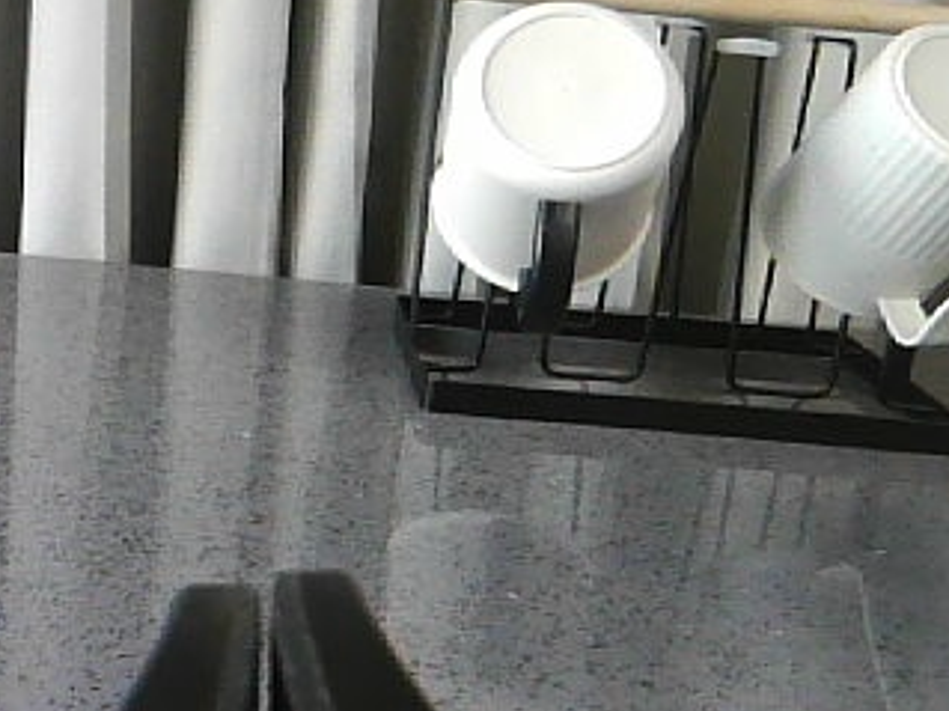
Is a finger opening of 4 cm wide enough for the cup? No.
where is the black mug rack seen at <492, 349> relative to the cup seen at <566, 93> in camera left/right, up/down, forward/back terms? Answer in cm. Left: 1.4 cm, down: 10.0 cm, forward: 10.6 cm.
